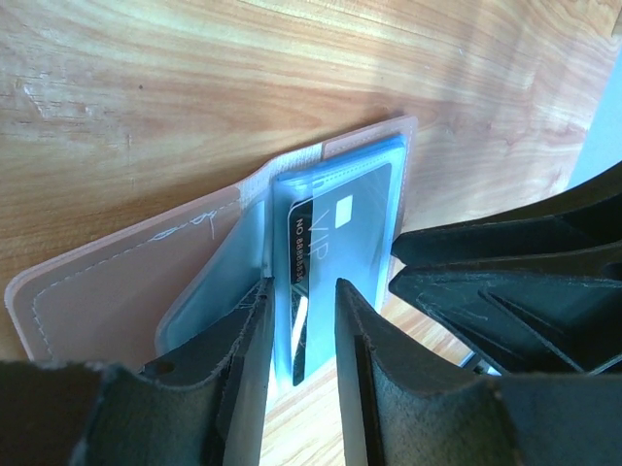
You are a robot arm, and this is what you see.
please estimate depth for the spot at (x=228, y=45)
(in millimeters) 108 mm
Out of the spot at (x=377, y=112) and the spot at (x=330, y=387), which one is the farther away? the spot at (x=330, y=387)
Please tell me the depth of the spot at (x=548, y=310) as seen from the camera. (in millimeters) 168 mm
